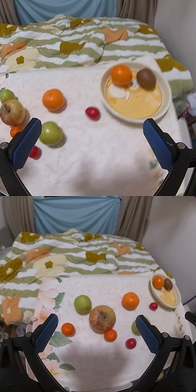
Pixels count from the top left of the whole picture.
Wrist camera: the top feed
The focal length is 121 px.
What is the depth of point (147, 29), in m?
0.936
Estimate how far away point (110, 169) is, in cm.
20.7
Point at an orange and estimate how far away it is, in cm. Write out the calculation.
Position in the image: (121, 74)
Endpoints: (110, 75), (132, 75)
Apparent size = 132 - 110 = 22 px
Real size: about 5.8 cm
Distance = focal length * real size / apparent size = 121 * 5.8 / 22 = 31.9 cm
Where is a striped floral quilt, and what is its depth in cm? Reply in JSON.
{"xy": [71, 45], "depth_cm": 75.8}
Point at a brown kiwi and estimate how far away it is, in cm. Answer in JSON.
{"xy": [146, 78], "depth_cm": 30.5}
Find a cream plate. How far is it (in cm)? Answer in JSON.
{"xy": [166, 102], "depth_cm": 26.6}
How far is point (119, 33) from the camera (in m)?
0.861
